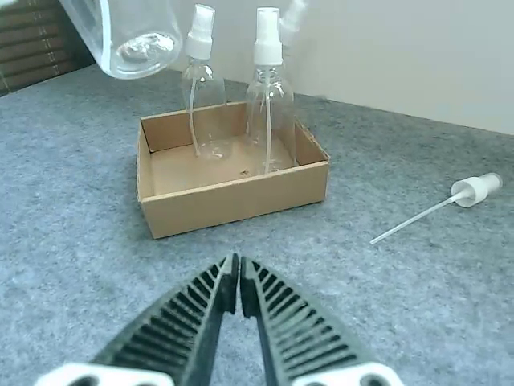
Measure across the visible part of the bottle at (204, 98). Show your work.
Real size ≈ 13.9 cm
Edges: (193, 16), (212, 158)
Apparent size = √((212 - 193)² + (158 - 16)²) = 143 px
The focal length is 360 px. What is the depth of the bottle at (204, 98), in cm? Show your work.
Distance from the camera = focal length × real size / apparent size = 360 × 13.9 / 143 = 35.0 cm
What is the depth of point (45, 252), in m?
0.29
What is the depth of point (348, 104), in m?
0.48
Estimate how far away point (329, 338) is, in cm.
8.8
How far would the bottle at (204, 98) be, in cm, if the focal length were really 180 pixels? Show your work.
Distance from the camera = focal length × real size / apparent size = 180 × 13.9 / 143 = 17.5 cm
